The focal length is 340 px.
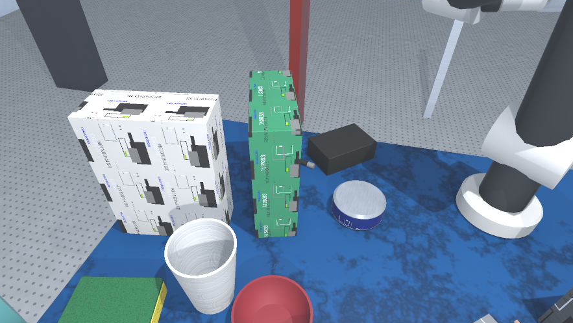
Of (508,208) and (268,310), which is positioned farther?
(508,208)

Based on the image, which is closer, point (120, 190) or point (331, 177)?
point (120, 190)

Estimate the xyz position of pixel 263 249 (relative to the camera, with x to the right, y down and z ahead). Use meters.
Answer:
(-0.034, 0.133, 0.507)

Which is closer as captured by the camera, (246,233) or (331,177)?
(246,233)

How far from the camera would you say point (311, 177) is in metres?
0.628

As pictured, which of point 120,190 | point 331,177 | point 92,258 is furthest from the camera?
point 331,177

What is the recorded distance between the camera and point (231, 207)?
0.550m

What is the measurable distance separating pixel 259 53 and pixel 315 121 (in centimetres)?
107.5

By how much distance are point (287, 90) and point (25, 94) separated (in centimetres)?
252.3

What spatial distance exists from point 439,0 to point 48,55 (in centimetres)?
240.3

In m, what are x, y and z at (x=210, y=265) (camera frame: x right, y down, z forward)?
(-0.103, 0.141, 0.458)

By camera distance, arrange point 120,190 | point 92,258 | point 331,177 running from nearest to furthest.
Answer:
point 120,190, point 92,258, point 331,177

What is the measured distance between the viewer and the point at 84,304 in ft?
1.339

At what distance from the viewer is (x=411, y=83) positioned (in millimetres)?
2441

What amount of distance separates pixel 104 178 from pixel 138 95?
4.79 inches

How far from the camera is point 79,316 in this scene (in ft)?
1.304

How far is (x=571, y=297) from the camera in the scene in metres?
0.384

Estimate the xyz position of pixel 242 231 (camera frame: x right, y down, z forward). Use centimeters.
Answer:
(-7.0, 11.1, 53.2)

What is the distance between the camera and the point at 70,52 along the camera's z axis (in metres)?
2.107

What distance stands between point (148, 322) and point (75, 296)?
10.4 cm

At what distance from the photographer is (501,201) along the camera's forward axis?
0.518m

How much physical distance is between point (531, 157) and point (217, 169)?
16.37 inches

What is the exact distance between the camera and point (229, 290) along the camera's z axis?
0.415 metres
